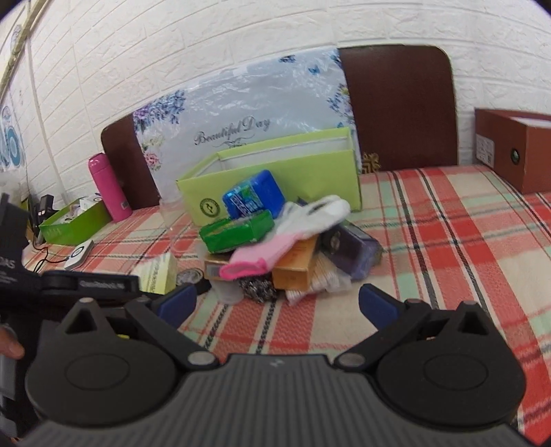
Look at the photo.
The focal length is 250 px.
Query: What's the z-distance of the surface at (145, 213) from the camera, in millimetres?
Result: Approx. 581 mm.
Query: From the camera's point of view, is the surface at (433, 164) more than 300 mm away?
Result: Yes.
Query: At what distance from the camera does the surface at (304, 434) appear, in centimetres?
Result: Approx. 3.4 cm.
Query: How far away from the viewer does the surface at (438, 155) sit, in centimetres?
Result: Approx. 40.9 cm.
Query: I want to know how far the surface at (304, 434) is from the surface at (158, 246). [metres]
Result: Approx. 0.425 m.
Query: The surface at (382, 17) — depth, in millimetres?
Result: Approx. 325 mm.
